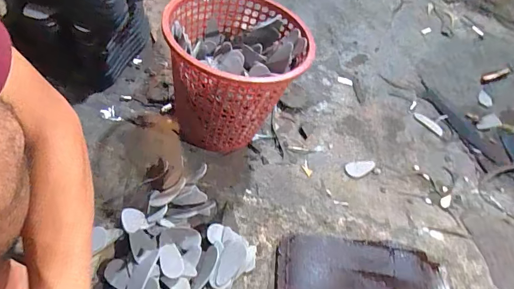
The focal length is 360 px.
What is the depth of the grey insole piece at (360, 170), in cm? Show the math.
Edge pixels: (344, 168), (375, 166)
True span ≈ 6.8 cm
Span in the image = √((375 − 344)² + (168 − 166)²) = 31 px
Distance from the camera = focal length × true span ÷ span in the image = 360 × 6.8 ÷ 31 = 79.0 cm
